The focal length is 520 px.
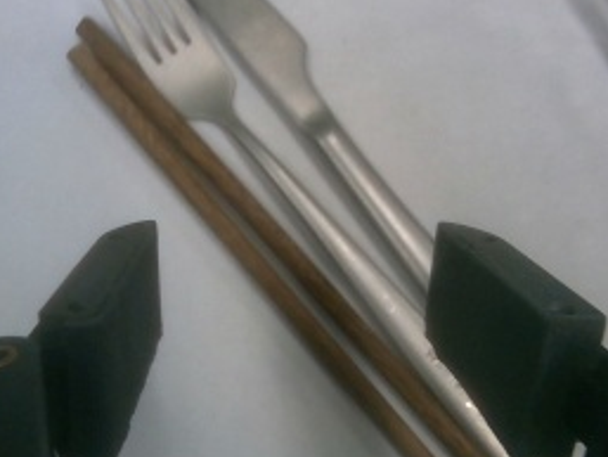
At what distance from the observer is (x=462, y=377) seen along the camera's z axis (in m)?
0.093

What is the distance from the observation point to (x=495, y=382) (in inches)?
3.27

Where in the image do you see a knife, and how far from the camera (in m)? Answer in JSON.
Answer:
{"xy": [280, 69], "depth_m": 0.167}

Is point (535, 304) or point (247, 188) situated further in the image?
point (247, 188)

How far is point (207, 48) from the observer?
0.548 ft

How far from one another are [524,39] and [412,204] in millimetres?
70

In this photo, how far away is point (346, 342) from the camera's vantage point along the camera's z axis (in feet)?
0.488

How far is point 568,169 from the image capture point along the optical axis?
0.167 metres

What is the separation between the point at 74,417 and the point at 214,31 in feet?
0.451

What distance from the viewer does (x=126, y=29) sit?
0.550 ft

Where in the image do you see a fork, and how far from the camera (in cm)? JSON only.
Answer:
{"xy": [221, 100], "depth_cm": 16.3}

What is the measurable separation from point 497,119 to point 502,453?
0.098m

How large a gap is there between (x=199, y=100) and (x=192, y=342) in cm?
7.5

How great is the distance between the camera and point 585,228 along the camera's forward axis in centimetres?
16.2

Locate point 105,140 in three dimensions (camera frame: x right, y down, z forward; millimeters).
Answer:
(-64, -28, 158)

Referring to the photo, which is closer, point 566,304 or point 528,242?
point 566,304

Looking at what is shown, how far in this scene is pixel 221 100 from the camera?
16.3cm

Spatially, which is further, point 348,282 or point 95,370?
point 348,282

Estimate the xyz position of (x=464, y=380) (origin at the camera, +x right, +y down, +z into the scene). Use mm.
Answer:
(27, 26, 92)
